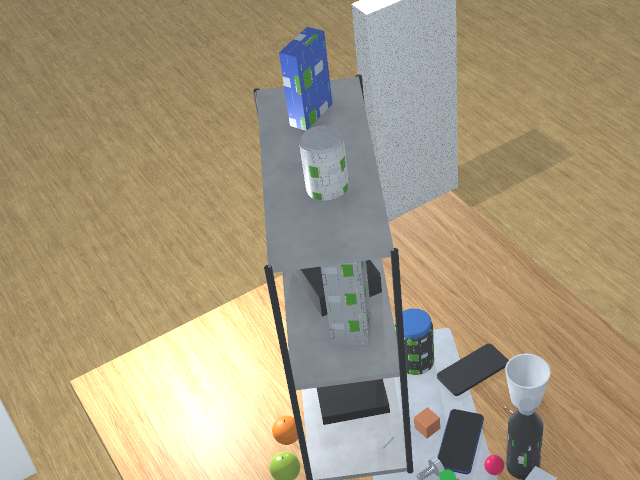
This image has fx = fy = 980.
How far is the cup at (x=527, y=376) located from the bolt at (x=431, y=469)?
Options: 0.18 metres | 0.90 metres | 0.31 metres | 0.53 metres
0.31 metres
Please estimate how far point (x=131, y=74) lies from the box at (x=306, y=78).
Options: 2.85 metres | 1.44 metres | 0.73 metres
2.85 metres
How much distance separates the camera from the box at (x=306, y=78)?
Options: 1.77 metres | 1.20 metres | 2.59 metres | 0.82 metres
1.77 metres
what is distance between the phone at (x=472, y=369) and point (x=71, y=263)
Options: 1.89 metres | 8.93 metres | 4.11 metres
1.89 metres
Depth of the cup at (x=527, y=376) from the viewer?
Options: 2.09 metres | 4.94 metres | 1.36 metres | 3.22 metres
2.09 metres
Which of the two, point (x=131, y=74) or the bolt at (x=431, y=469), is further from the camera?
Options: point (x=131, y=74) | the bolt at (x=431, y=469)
point (x=131, y=74)
